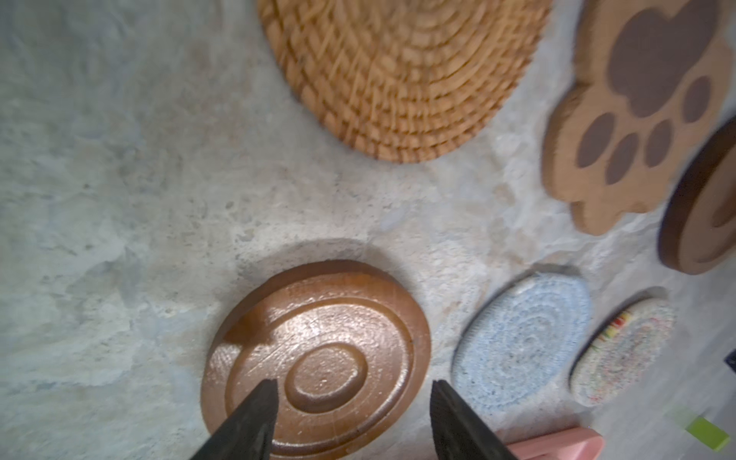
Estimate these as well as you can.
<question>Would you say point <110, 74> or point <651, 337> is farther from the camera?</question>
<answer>point <651, 337></answer>
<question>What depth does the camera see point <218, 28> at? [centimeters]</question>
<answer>7.5</answer>
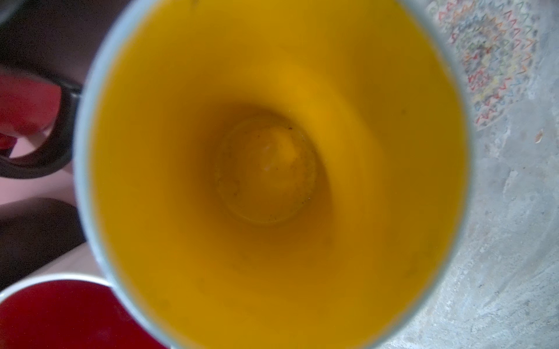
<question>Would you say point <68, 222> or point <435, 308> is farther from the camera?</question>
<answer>point <435, 308></answer>
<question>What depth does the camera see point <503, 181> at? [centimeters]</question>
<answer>18.2</answer>
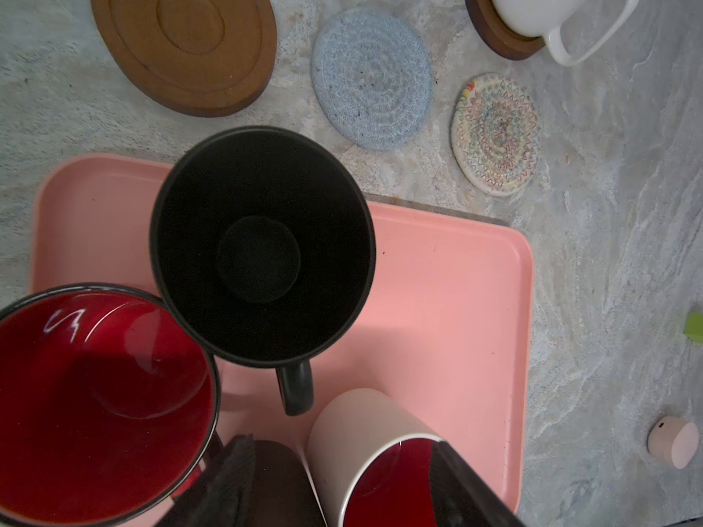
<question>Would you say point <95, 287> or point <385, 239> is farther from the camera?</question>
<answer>point <385, 239></answer>
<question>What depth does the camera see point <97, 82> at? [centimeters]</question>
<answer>18.6</answer>
